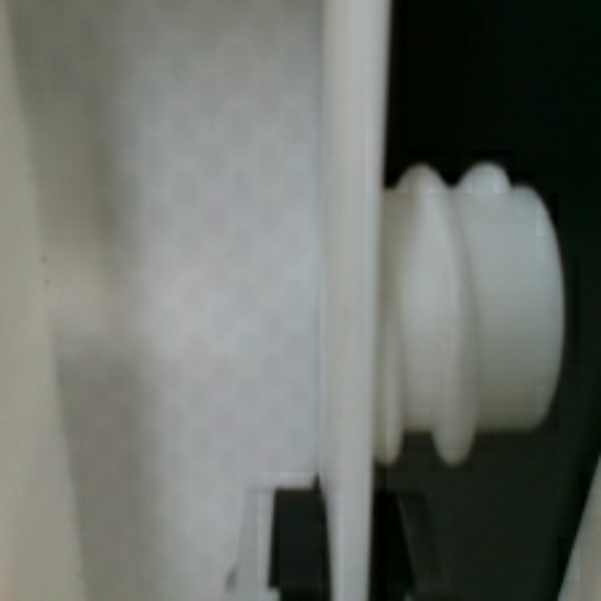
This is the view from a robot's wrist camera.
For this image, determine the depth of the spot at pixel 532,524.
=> 4.2 inches.
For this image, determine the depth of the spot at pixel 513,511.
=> 4.2 inches.
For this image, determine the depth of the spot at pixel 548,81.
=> 3.3 inches.
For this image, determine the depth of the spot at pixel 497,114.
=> 3.4 inches.
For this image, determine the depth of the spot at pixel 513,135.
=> 3.4 inches.
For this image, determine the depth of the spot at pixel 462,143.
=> 3.4 inches.
